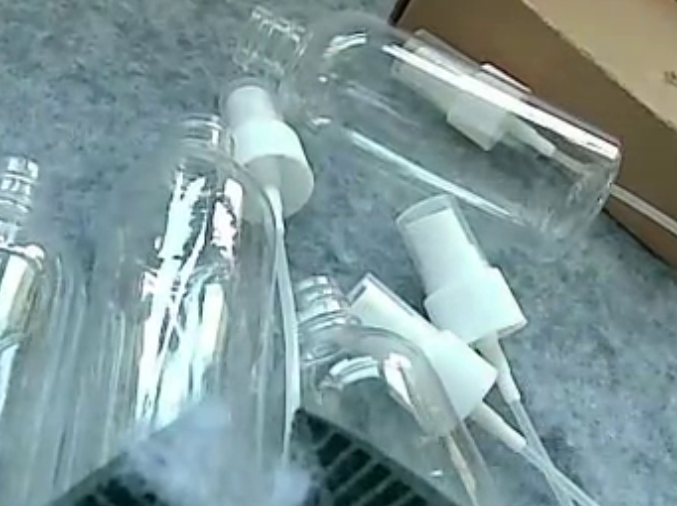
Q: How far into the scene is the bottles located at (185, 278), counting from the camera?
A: 7.4 inches
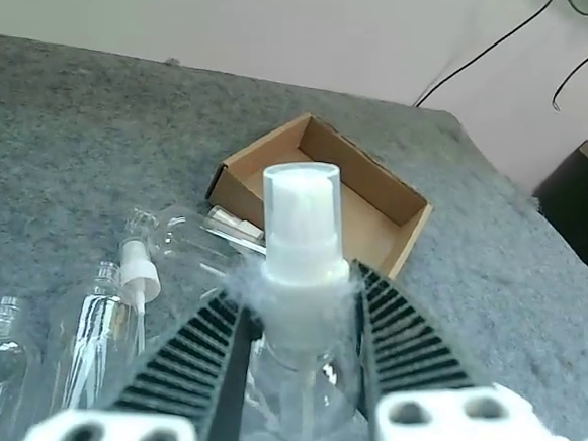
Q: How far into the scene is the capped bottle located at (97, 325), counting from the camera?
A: 10.4 inches
